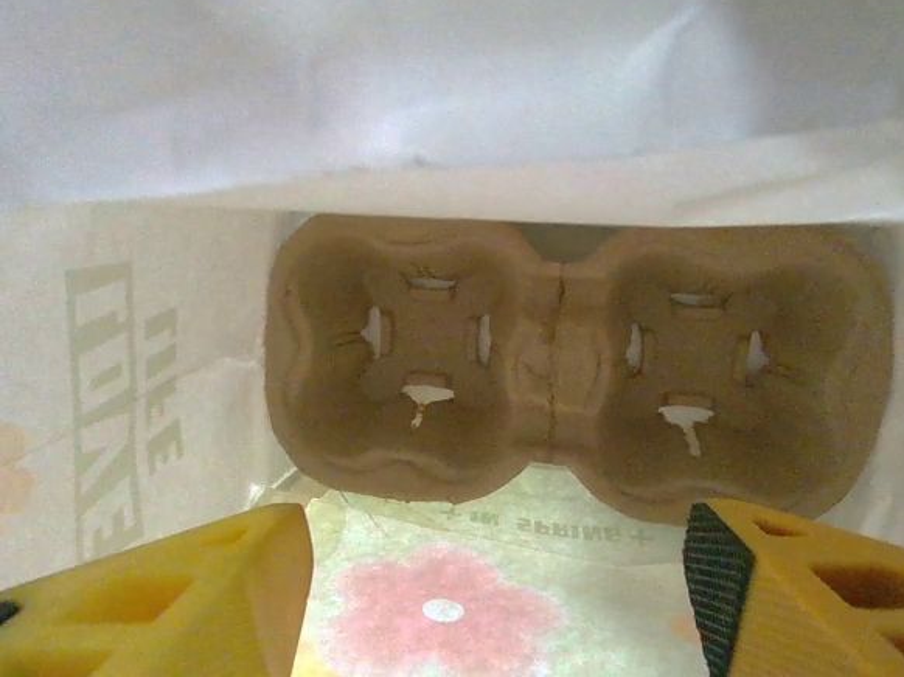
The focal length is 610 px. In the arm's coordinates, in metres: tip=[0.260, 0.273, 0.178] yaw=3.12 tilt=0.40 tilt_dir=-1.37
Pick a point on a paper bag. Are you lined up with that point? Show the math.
Paper bag: pixel (109, 382)
Going straight down, the gripper lands at: (529, 381)
Gap right in the picture ≈ -0.098 m
Gap up in the picture ≈ 0.014 m
Picture right, in the arm's axes = (cos(yaw), sin(yaw)) = (cos(3.12), sin(3.12)) = (-1.000, 0.022)
Picture up, in the arm's axes = (-sin(yaw), cos(yaw)) = (-0.022, -1.000)
Move = gap right × picture right + gap up × picture up = -0.098 × (-1.000, 0.022) + 0.014 × (-0.022, -1.000) = (0.098, -0.016) m
New position = tip + move = (0.260, 0.273) + (0.098, -0.016) = (0.358, 0.257) m
Distance to move = √(0.098² + (-0.016)²) = 0.099 m
Lined up (within 0.02 m)? 0.099 ≥ 0.02, so no
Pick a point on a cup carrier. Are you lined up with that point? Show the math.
Cup carrier: pixel (575, 359)
Going straight down, the gripper lands at: (529, 381)
Gap right in the picture ≈ 0.016 m
Gap up in the picture ≈ 0.008 m
Picture right, in the arm's axes = (cos(yaw), sin(yaw)) = (cos(3.12), sin(3.12)) = (-1.000, 0.022)
Picture up, in the arm's axes = (-sin(yaw), cos(yaw)) = (-0.022, -1.000)
Move = gap right × picture right + gap up × picture up = 0.016 × (-1.000, 0.022) + 0.008 × (-0.022, -1.000) = (-0.016, -0.008) m
New position = tip + move = (0.260, 0.273) + (-0.016, -0.008) = (0.244, 0.265) m
Distance to move = √((-0.016)² + (-0.008)²) = 0.018 m
Lined up (within 0.02 m)? 0.018 < 0.02, so yes
